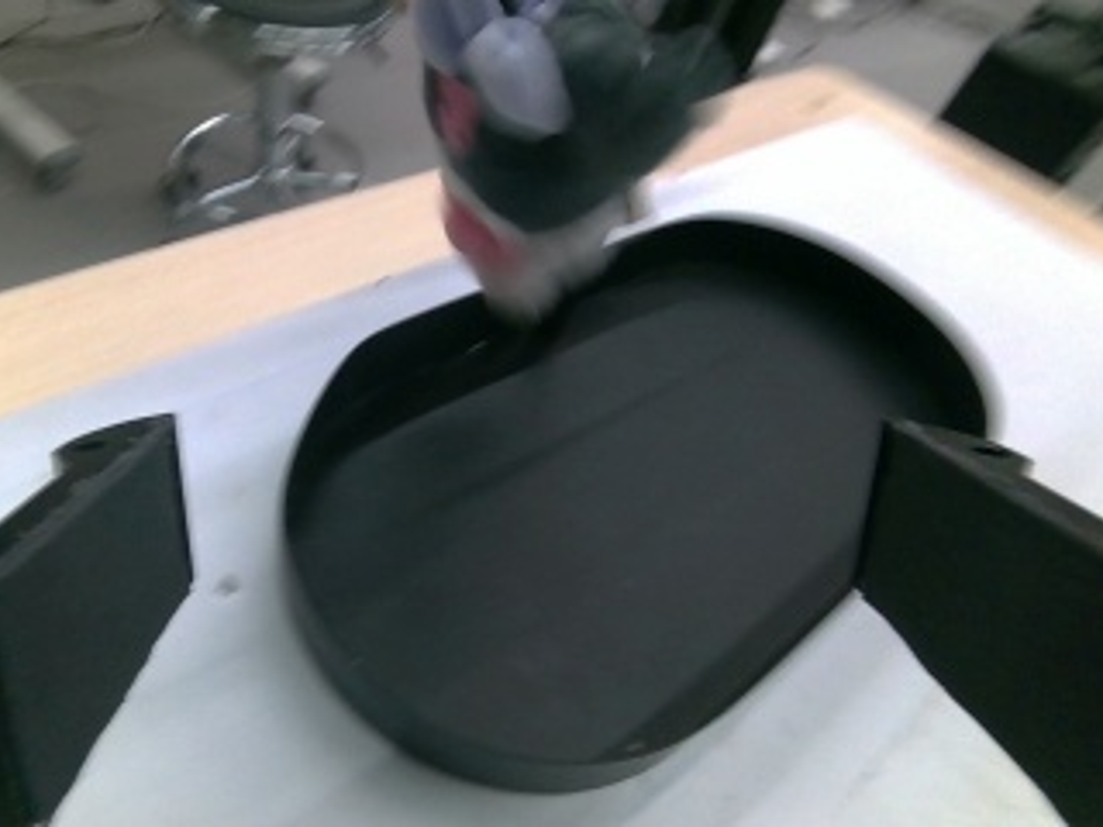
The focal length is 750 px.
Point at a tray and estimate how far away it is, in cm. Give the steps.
Pixel: (546, 584)
Edge pixels: (439, 310), (783, 654)
Apparent size = sqrt((783 - 439)**2 + (654 - 310)**2) = 486 px
Actual size ~ 15.8 cm
Distance from the camera = focal length * actual size / apparent size = 750 * 15.8 / 486 = 24.4 cm
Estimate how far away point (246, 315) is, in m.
0.298
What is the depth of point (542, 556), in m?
0.237
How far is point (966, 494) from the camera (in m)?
0.079
